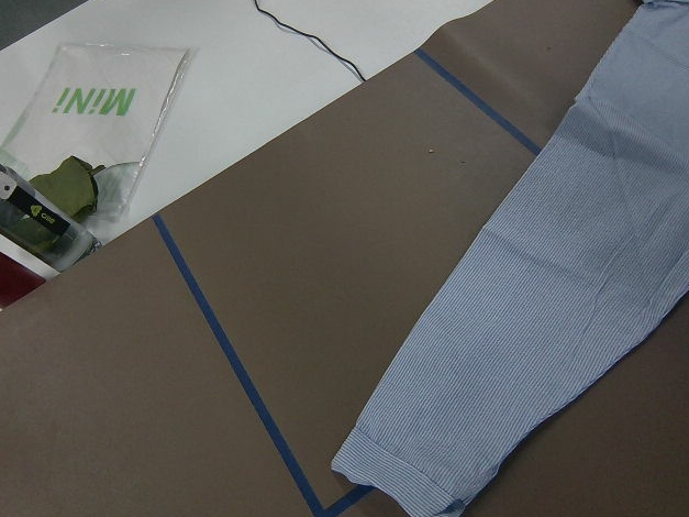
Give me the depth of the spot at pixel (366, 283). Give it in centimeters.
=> 53.6 centimeters
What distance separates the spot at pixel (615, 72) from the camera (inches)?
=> 23.7 inches
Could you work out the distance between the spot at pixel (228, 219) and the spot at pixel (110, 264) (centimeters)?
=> 14.9 centimeters
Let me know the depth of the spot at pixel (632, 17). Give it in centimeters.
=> 63.8 centimeters
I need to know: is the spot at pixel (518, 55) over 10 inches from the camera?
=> yes
